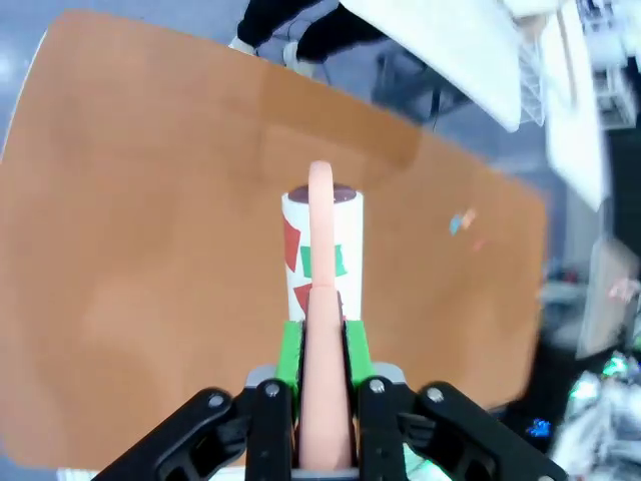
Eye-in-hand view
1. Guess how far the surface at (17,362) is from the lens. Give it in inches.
It's about 11.9 in away.
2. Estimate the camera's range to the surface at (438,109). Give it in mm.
About 1762 mm from the camera.
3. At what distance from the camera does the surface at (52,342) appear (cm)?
About 32.9 cm.
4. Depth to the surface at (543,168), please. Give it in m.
It's roughly 2.402 m from the lens.
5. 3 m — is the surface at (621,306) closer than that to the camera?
Yes.
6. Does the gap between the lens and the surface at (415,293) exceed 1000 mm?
No.
